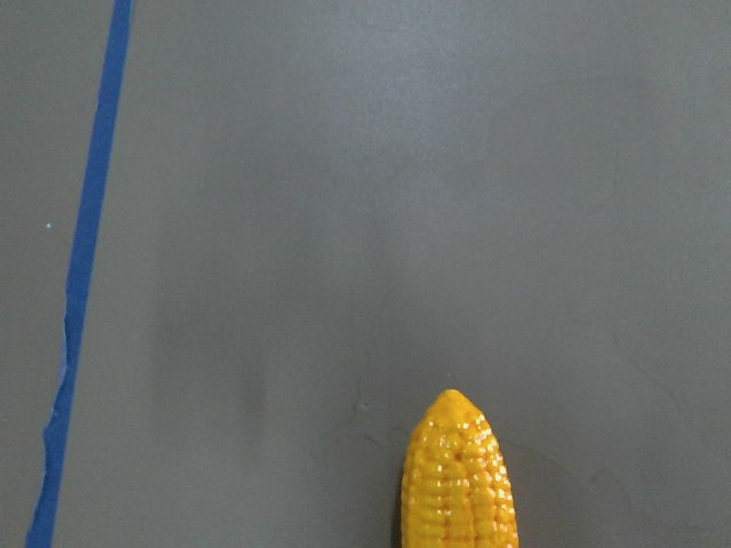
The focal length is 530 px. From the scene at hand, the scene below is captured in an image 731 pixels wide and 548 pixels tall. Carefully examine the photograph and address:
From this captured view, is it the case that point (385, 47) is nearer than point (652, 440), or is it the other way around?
point (652, 440)

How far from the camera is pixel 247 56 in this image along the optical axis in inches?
9.71

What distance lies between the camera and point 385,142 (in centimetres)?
23.8

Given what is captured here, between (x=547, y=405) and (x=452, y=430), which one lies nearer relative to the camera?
(x=452, y=430)

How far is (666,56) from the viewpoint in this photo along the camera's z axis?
0.251 meters

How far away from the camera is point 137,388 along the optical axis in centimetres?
21.4

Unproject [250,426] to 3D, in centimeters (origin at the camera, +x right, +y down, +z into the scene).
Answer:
(-4.6, 6.2, 21.2)

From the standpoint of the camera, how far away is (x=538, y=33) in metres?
0.252

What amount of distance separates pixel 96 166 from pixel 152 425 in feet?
0.382

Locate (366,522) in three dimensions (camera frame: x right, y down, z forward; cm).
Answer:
(0.0, 9.7, 20.4)

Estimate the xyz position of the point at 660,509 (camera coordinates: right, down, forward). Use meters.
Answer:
(0.117, 0.094, 0.207)

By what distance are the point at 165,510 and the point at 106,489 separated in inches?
0.97

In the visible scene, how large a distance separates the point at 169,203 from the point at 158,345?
0.062 m

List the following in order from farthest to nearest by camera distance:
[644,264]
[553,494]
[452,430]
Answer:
[644,264]
[553,494]
[452,430]

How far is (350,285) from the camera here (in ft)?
0.737

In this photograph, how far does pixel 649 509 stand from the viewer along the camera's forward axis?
0.680ft

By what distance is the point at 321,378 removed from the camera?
21.6 cm

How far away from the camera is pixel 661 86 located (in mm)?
248

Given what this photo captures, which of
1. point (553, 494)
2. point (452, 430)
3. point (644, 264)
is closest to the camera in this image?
point (452, 430)

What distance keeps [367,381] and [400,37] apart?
0.529ft

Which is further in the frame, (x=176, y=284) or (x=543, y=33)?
(x=543, y=33)

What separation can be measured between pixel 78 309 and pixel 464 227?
16.8 cm

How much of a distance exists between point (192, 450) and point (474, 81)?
0.203m
